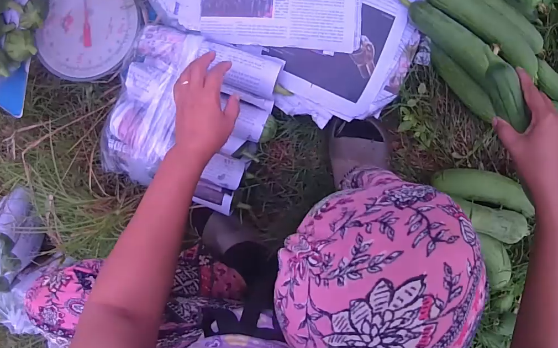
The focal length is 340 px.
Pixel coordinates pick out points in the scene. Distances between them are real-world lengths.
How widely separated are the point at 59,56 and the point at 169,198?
0.375 metres

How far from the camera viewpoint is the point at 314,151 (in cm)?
60.7

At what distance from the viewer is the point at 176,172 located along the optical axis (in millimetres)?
387

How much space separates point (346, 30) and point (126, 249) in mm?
443

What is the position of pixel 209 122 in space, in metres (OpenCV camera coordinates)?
(-0.088, -0.065, 0.419)

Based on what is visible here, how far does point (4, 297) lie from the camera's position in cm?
64.3

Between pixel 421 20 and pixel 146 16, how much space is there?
19.11 inches

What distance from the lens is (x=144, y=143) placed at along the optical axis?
539mm

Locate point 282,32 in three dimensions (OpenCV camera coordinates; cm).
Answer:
(1.0, -22.7, 51.3)

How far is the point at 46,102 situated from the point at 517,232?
0.974 m

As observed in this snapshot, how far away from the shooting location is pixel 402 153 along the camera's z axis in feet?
1.962

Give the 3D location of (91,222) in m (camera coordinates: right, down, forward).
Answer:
(-0.362, 0.105, 0.592)

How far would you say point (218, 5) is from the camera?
1.691ft

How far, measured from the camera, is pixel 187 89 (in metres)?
0.430

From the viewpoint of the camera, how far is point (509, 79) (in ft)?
1.052

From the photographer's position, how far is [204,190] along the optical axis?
1.908 ft

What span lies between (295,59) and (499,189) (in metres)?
0.443

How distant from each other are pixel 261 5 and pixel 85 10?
31.6 cm
